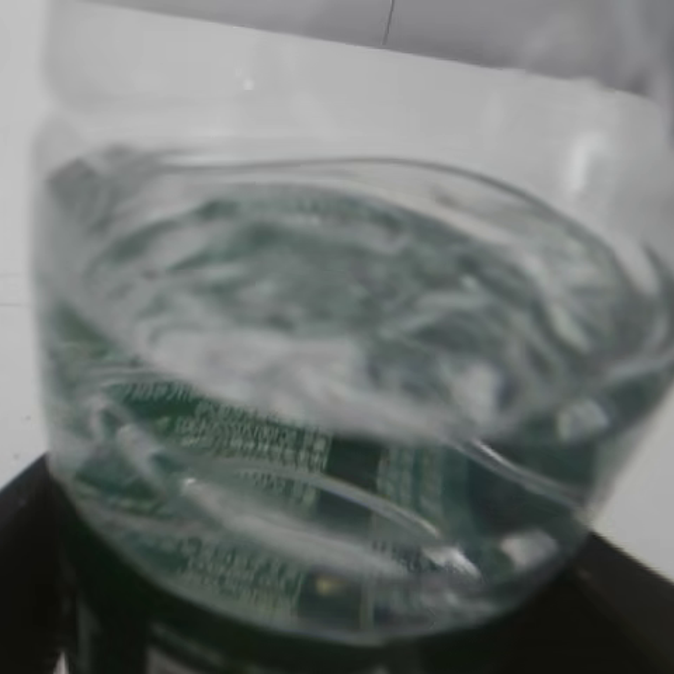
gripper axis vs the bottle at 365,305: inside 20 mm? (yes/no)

no

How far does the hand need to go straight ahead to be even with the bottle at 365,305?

0.112 m

